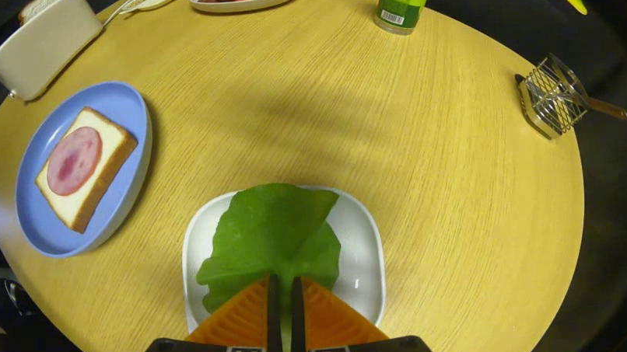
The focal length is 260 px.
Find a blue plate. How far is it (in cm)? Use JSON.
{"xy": [127, 108], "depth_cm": 22.1}
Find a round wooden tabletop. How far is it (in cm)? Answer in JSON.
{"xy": [407, 147], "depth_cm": 20.9}
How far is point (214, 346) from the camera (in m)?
0.068
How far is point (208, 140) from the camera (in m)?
0.224
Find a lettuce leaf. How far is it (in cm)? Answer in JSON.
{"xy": [271, 240], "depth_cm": 16.2}
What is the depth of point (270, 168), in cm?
21.0
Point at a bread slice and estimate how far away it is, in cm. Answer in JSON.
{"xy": [115, 150], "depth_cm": 19.1}
